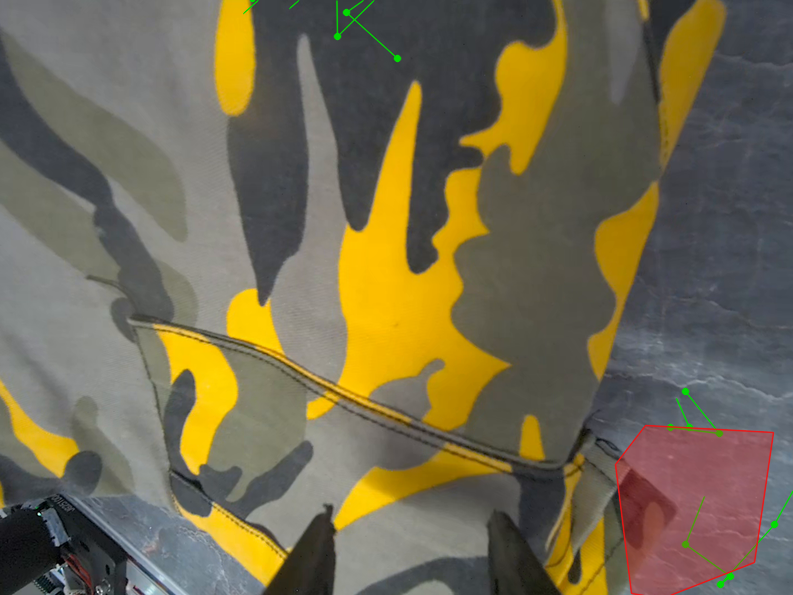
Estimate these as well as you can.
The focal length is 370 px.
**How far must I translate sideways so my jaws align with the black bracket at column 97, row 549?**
Left by 0.282 m.

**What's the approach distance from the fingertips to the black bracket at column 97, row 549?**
0.158 m.

